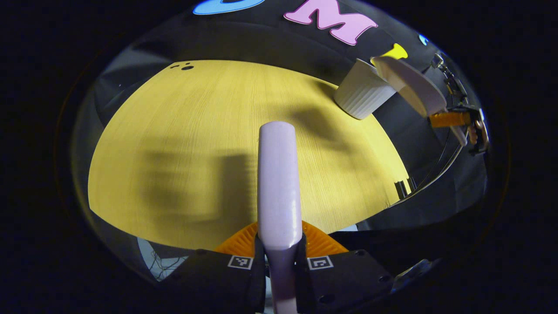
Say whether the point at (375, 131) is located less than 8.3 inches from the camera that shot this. No.
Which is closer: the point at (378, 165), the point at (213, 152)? The point at (213, 152).
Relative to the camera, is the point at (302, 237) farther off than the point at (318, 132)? No.
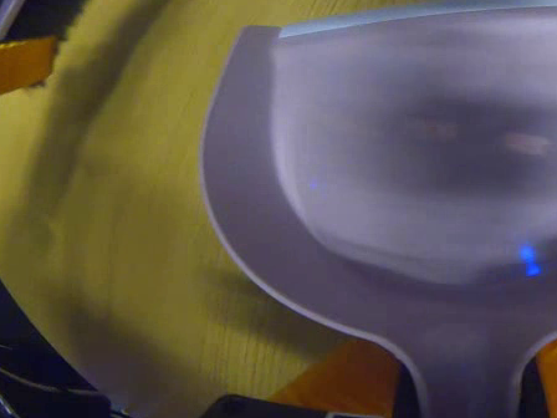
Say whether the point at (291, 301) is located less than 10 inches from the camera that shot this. Yes.
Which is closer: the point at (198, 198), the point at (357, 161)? The point at (357, 161).
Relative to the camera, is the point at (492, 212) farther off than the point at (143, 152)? No.
